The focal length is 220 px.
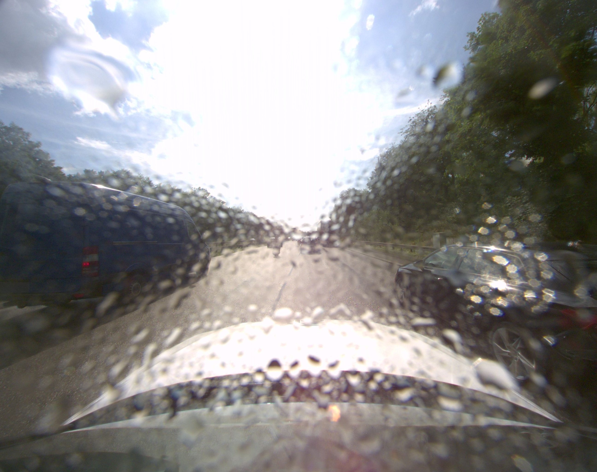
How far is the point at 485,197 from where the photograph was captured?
18.4m

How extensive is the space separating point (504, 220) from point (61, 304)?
62.6 feet

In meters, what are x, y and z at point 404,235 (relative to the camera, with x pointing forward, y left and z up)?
(28.48, -12.92, -0.09)

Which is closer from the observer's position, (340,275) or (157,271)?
(157,271)

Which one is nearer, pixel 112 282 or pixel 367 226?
pixel 112 282

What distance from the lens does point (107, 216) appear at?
4.56 metres

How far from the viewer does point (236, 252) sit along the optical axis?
76.6 ft

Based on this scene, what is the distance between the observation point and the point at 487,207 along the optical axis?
16.3m

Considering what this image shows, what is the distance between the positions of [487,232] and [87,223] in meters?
19.8

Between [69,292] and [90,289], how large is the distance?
0.31m

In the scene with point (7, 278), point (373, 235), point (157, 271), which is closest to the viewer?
point (7, 278)

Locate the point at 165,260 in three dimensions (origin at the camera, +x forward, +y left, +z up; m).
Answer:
(6.27, 3.86, -0.70)

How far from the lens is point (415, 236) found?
25.6m

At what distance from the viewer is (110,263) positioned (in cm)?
448

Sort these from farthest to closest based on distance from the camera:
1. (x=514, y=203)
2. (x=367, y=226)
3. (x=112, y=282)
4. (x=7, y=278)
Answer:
(x=367, y=226) > (x=514, y=203) > (x=112, y=282) > (x=7, y=278)

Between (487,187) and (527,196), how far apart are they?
26.5 ft

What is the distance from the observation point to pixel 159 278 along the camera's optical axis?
606 cm

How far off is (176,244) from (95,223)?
2678 millimetres

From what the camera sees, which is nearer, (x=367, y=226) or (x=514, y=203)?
(x=514, y=203)

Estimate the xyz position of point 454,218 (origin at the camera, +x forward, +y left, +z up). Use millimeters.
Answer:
(20621, -14011, 1477)

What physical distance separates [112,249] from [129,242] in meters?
0.49

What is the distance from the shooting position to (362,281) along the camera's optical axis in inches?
297

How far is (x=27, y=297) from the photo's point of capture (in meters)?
3.63
